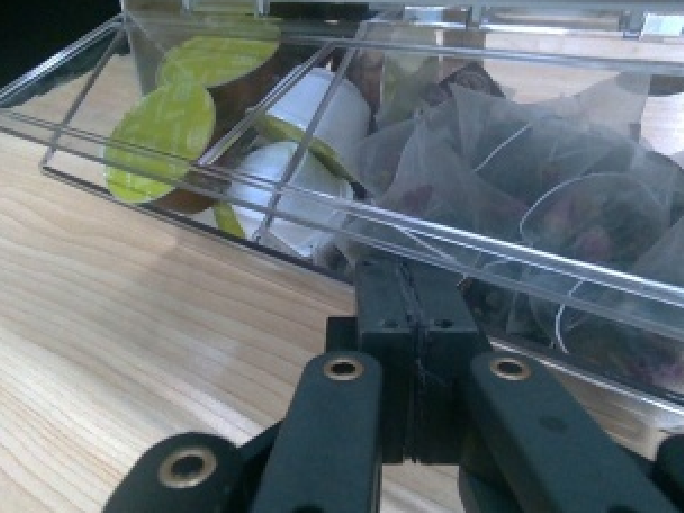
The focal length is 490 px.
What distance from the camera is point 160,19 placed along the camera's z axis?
0.726 feet

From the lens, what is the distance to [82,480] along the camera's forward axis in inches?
7.48

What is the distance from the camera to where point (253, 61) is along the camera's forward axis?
0.20 metres

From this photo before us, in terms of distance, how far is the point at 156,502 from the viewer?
0.05 metres

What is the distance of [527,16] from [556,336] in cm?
9.1

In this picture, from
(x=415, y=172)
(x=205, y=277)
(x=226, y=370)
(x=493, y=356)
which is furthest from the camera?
(x=205, y=277)

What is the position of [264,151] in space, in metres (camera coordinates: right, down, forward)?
(-0.029, -0.039, 0.185)

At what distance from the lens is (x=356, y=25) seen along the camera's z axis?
18.4cm

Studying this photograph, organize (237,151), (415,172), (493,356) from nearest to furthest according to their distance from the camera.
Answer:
(493,356), (415,172), (237,151)

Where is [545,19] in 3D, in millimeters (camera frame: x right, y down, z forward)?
(58, -68, 138)

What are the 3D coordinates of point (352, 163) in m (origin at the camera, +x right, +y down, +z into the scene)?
(0.004, -0.036, 0.190)

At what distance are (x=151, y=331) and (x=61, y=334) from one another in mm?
50

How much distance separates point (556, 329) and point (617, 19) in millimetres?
83

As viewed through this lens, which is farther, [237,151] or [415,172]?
[237,151]

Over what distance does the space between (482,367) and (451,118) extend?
0.418 feet

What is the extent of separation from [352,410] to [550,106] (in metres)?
0.15

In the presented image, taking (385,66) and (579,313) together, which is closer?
(579,313)

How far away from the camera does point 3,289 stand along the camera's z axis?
0.944 feet

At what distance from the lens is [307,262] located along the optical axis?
0.15 m

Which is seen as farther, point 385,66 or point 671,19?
point 385,66

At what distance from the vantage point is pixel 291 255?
156 millimetres

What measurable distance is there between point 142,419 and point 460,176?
0.528 ft

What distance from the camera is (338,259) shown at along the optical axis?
0.16 m
